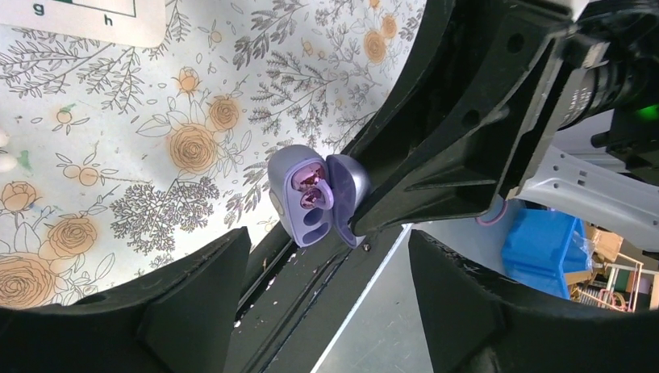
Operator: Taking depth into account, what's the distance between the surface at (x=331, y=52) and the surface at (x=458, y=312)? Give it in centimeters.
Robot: It's about 34.6 cm.
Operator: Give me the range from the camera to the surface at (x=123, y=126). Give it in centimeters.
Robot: Around 25.6 cm.
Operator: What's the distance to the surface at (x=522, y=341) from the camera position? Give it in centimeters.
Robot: Estimated at 6.1 cm.
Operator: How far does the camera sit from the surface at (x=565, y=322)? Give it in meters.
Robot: Approximately 0.050 m.
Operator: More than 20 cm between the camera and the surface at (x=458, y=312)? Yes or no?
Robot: No
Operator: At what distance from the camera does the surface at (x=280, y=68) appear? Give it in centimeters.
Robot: About 34.2 cm.
